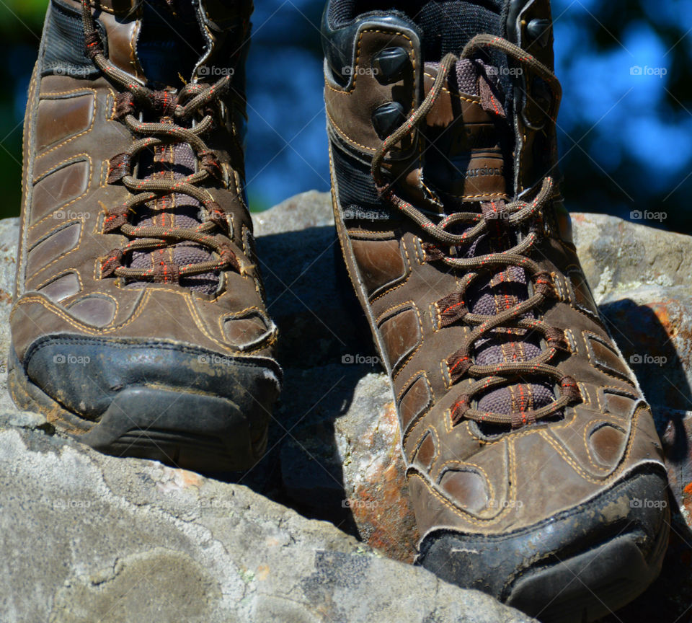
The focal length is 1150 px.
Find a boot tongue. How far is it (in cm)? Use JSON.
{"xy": [484, 192], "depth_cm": 50.0}
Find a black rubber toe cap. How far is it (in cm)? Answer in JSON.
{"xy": [156, 398], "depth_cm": 42.4}
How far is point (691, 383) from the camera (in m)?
0.569
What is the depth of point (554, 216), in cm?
51.4
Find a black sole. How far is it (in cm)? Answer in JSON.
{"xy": [154, 425], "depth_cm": 42.4}
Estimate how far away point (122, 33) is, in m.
0.511
